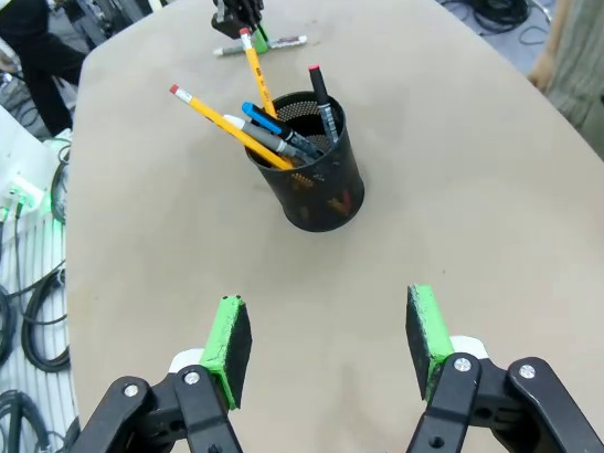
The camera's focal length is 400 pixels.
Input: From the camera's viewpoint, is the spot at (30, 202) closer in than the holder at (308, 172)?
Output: No
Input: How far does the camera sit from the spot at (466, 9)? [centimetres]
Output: 167.0 cm
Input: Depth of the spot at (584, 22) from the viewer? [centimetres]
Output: 38.3 cm
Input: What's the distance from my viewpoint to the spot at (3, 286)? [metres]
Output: 0.659 m
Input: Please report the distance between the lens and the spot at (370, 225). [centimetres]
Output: 35.5 cm
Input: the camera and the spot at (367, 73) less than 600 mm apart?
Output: Yes
